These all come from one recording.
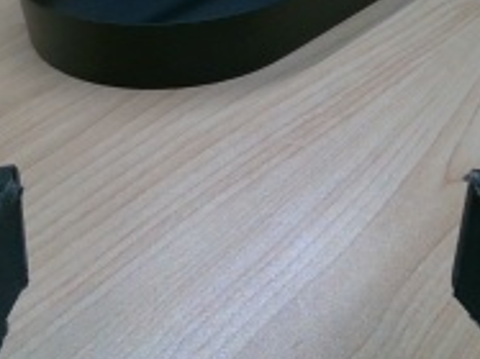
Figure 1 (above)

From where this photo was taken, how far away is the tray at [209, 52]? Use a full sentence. The tray at [209, 52] lies at roughly 0.233 m from the camera.
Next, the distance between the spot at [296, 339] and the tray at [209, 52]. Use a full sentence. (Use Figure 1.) A straight line from the spot at [296, 339] to the tray at [209, 52] would be 0.129 m long.
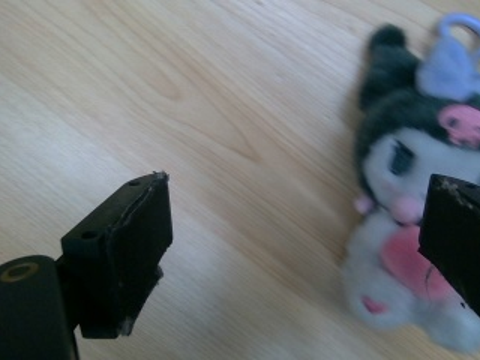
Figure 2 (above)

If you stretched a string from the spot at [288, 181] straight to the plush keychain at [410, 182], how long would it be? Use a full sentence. The straight-line distance between the spot at [288, 181] and the plush keychain at [410, 182] is 0.060 m.
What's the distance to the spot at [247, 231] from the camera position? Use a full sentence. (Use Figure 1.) Measured from the camera, the spot at [247, 231] is 0.179 m away.
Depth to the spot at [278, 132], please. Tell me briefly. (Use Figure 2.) The spot at [278, 132] sits 0.160 m from the camera.
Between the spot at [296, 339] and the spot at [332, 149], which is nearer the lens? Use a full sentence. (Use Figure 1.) The spot at [332, 149] and the spot at [296, 339] differ in depth, and the closer of them is the spot at [296, 339].
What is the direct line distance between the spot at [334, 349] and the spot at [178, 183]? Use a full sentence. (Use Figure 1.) The direct distance between the spot at [334, 349] and the spot at [178, 183] works out to 0.078 m.
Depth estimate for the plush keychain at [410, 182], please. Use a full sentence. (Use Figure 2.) From where the picture was taken, the plush keychain at [410, 182] is about 0.114 m away.
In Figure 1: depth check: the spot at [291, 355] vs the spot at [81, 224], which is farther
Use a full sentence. Out of the spot at [291, 355] and the spot at [81, 224], the one further from the camera is the spot at [81, 224].
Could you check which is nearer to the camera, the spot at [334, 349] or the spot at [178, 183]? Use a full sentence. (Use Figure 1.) Depth-wise, of the spot at [334, 349] and the spot at [178, 183], the nearer is the spot at [334, 349].
